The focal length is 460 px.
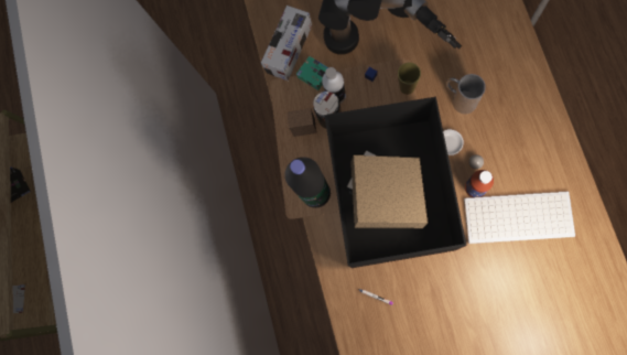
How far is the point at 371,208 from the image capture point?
1.125 metres

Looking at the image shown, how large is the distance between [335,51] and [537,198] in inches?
29.36

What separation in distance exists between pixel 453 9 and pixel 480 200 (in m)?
0.618

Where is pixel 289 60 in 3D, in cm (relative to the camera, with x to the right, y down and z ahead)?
(-6.6, -34.6, 139.5)

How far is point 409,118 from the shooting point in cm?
131.2

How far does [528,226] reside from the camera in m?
1.223

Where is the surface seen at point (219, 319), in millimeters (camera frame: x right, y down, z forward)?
(-289, 447, 1471)

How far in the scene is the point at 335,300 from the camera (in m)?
1.272

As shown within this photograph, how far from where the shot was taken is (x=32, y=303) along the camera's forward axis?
5.092ft

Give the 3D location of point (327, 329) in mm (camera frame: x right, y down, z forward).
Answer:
(68, 679, 2027)

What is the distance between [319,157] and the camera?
1.375 metres

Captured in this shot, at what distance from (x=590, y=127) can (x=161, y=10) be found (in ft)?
7.315

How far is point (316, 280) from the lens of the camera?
208.4 cm

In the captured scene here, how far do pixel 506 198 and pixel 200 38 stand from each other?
5.940 feet

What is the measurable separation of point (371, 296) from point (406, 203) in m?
0.296

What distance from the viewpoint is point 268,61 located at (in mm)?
1391

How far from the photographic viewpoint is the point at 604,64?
2.120 m

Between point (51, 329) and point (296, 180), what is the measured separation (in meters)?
0.996
